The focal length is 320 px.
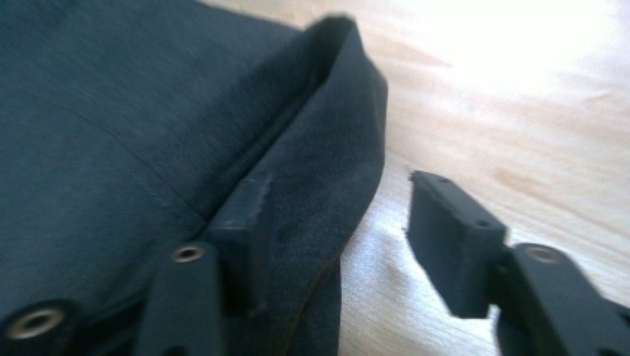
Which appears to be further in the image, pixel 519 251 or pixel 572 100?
pixel 572 100

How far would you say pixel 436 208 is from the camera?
0.082 metres

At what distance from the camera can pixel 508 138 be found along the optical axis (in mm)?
149

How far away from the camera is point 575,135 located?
147 millimetres

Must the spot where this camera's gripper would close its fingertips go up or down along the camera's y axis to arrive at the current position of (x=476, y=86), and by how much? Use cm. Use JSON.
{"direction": "up", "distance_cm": 5.2}

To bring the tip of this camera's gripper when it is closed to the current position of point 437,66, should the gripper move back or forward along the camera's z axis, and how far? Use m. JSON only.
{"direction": "forward", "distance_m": 0.057}

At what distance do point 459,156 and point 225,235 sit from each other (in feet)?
0.388

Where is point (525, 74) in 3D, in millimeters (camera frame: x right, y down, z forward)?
(107, -52, 162)

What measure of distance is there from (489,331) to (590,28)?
0.166m

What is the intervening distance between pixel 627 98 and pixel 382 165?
123mm

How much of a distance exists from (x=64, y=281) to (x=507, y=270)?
0.146 meters

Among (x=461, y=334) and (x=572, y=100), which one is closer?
(x=461, y=334)

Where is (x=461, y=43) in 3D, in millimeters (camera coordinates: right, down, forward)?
(80, -73, 174)

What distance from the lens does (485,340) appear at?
119 millimetres

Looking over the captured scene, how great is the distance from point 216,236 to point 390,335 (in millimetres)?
86

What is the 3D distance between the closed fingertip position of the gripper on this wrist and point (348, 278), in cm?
3.5

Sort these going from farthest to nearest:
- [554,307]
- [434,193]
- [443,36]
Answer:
[443,36], [434,193], [554,307]

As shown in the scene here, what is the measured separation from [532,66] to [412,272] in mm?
125

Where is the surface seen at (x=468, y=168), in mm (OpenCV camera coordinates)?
(69, -4, 145)

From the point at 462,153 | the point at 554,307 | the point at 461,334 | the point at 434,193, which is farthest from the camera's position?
the point at 462,153

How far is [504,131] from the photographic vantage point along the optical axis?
151 mm

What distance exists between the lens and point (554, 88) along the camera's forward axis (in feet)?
0.517

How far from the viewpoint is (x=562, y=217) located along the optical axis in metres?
0.133

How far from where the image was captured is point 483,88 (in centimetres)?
16.1

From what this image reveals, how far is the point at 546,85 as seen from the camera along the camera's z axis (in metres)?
0.159

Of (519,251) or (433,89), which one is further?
(433,89)

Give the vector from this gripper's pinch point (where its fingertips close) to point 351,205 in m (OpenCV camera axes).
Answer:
(0.006, 0.004, 0.014)
